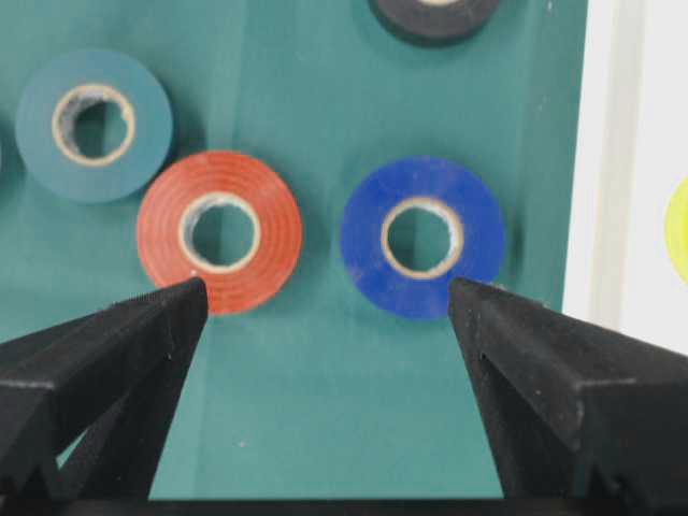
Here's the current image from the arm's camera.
Please tell me the depth of the blue roll at column 421, row 237 as seen from the camera. Report lengths in centimetres. Digits only. -> 32.8
Tell me how far into the scene pixel column 512, row 362 sits, measured from the camera. Report lengths in centimetres. Digits only. -> 11.1
please estimate depth for the orange roll at column 219, row 230
Report lengths in centimetres. Digits only. -> 32.7
Depth-wise, pixel column 141, row 370 or pixel column 18, row 28: which comes first? -> pixel column 141, row 370
From this vantage point, how far off is pixel column 137, row 126? Report lengths in centimetres. Digits only. -> 31.1
Check: pixel column 328, row 378 nearer than 74 cm to camera? (yes/no) -> yes
Quick one: depth of pixel column 191, row 412? Report lengths in centimetres. Digits only. -> 32.8
